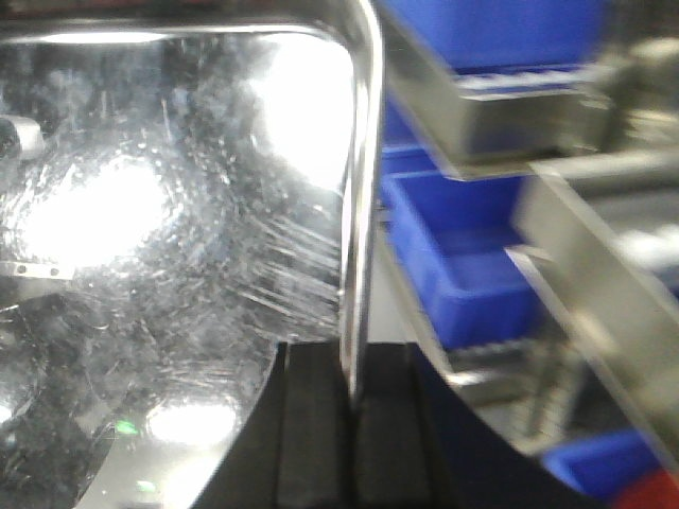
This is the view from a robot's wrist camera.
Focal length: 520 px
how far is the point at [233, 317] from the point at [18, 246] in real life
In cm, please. About 7.3 cm
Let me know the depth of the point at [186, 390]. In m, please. About 0.157 m
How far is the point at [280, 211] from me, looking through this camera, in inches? About 6.1 in
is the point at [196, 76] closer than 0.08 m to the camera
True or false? False
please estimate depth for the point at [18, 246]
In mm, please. About 165 mm
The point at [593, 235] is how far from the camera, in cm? About 37.7 cm
